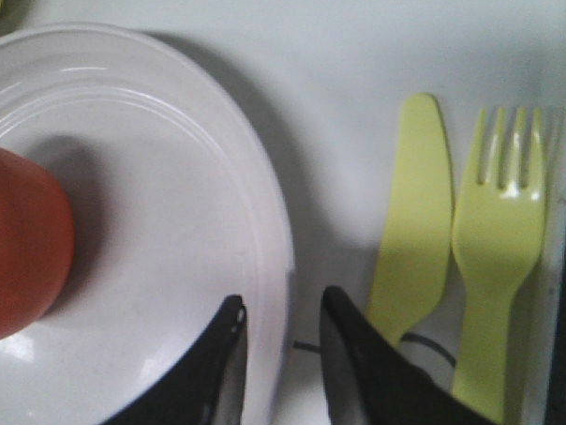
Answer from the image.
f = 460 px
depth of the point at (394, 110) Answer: Maybe 16.3 cm.
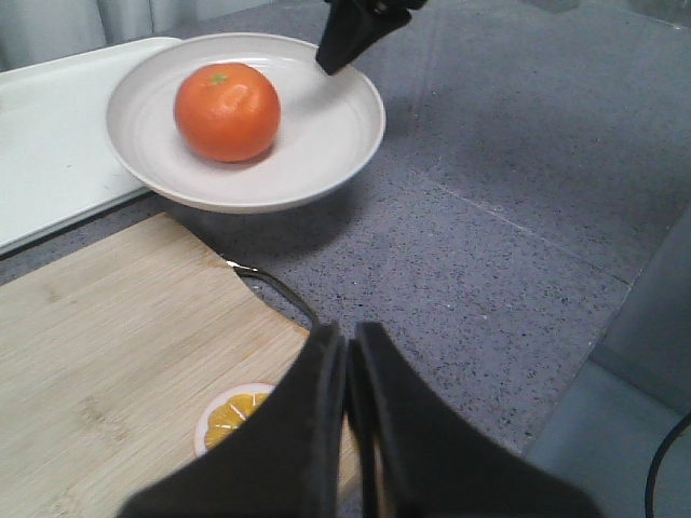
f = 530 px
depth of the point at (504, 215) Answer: Maybe 45.6 cm.
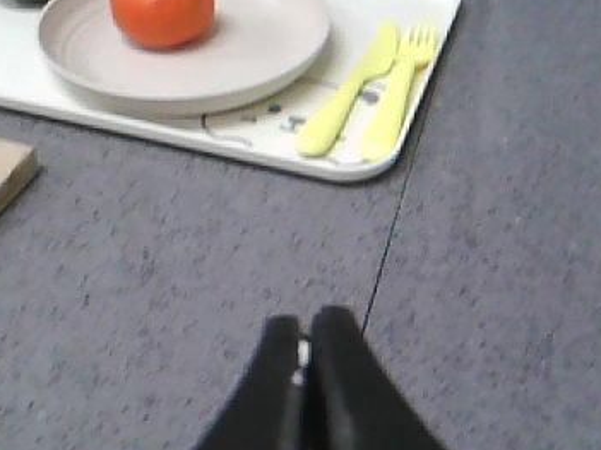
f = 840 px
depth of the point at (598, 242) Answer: Maybe 45.0 cm.
